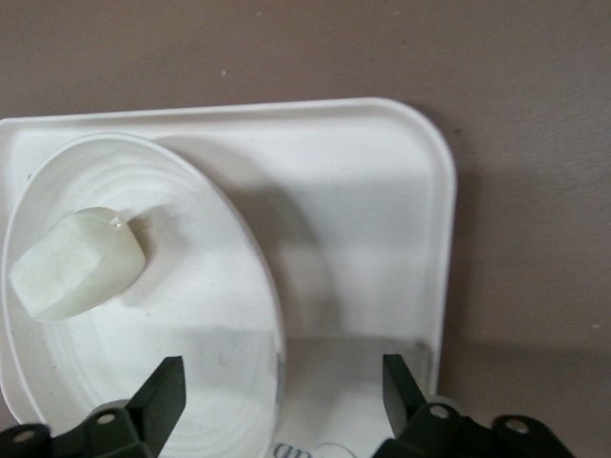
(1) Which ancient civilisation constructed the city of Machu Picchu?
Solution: The Inca civilisation.
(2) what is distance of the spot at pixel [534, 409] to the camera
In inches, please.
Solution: roughly 5.5 in
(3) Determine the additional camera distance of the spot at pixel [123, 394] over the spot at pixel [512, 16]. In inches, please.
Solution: roughly 3.8 in
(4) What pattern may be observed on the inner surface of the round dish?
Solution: It bears faint concentric rings.
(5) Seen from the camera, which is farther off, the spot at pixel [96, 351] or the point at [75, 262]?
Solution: the spot at pixel [96, 351]
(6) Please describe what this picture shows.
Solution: A pale, chunky object rests on a round white plate, which sits on a white tray with rounded corners on a brown surface.
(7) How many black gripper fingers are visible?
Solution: Two gripper fingers.
